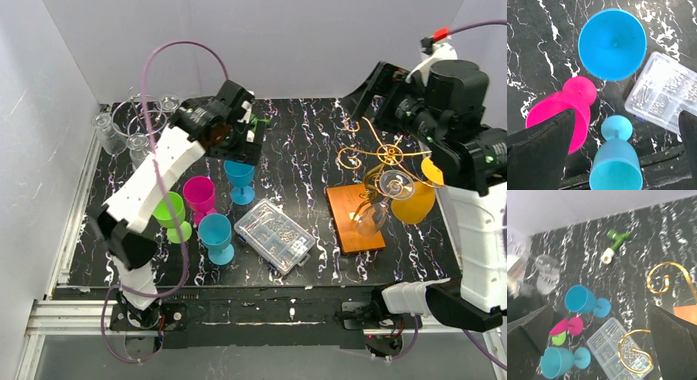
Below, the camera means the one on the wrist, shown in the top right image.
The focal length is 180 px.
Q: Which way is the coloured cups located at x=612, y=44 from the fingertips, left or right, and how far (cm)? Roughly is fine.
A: For the coloured cups located at x=612, y=44: 3 centimeters left.
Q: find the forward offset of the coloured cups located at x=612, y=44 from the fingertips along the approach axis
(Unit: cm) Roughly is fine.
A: About 20 centimeters, forward only.
